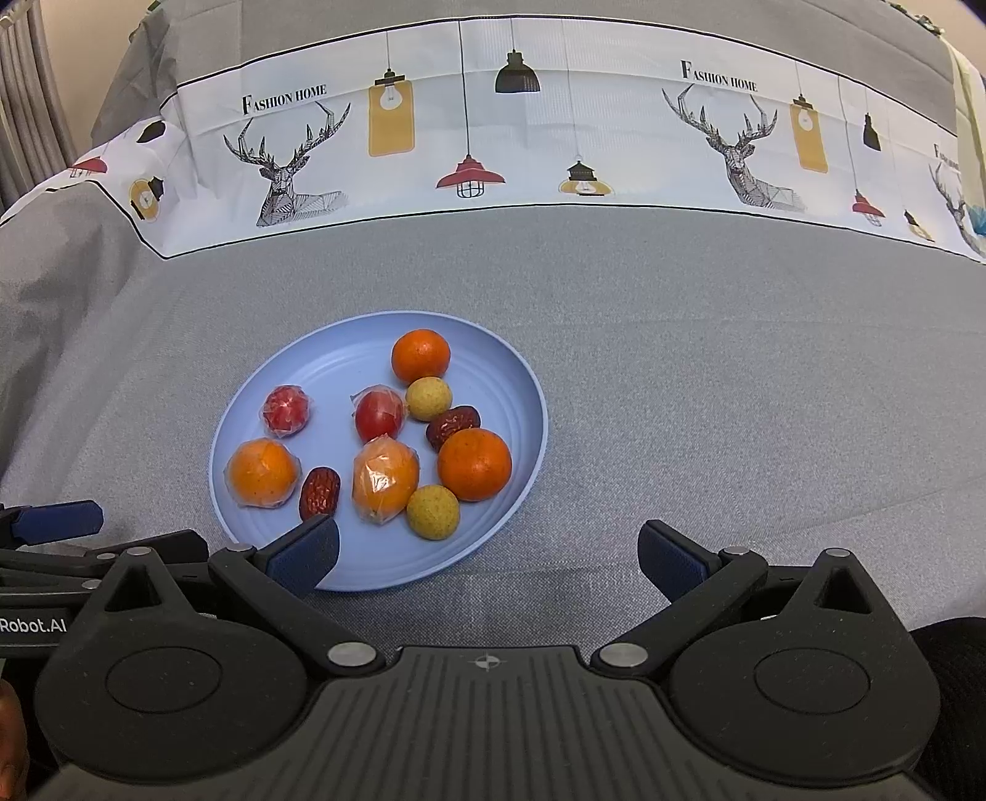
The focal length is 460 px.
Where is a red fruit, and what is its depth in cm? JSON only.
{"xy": [381, 413], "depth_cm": 25.6}
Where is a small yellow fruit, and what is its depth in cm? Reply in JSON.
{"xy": [432, 507], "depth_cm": 21.9}
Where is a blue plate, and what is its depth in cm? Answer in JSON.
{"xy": [344, 357], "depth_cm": 31.7}
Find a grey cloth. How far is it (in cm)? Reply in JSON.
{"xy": [778, 387], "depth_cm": 28.9}
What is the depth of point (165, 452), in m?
0.276
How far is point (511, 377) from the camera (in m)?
0.281
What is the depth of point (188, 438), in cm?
28.5
